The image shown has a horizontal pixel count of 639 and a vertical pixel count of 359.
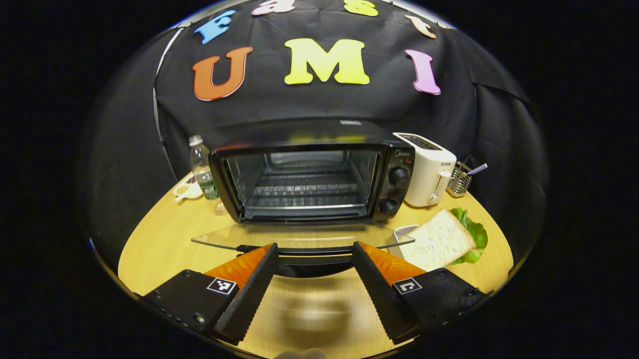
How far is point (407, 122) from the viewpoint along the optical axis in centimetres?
57.4

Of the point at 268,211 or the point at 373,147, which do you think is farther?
the point at 268,211

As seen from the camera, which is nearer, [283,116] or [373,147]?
[373,147]

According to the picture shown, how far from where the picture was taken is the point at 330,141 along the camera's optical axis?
0.202 meters

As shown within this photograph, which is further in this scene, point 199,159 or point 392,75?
point 392,75

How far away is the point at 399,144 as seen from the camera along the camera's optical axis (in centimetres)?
20.0

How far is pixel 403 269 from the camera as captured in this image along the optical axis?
3.49 inches

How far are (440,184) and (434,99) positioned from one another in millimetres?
570

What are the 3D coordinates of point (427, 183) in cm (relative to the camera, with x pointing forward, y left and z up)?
(28.6, -23.8, 0.1)

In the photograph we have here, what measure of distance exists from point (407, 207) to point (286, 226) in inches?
11.12

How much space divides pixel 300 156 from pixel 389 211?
300mm

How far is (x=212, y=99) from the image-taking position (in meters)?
0.479

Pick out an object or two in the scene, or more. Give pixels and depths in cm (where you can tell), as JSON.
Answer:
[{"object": "white toaster", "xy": [429, 169], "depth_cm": 26.9}, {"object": "white container", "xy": [404, 232], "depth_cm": 24.0}, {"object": "water bottle", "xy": [202, 169]}, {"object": "black electric oven", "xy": [394, 164], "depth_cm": 21.5}, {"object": "wire basket", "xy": [459, 179]}, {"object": "lettuce leaf", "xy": [474, 235]}]

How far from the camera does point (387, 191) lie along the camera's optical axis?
9.55 inches

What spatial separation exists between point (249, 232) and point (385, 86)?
744 millimetres

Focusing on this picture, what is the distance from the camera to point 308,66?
46.2cm

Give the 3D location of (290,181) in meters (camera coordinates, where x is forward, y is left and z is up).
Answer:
(0.379, 0.065, 0.008)

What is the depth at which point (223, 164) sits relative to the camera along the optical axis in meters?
0.220
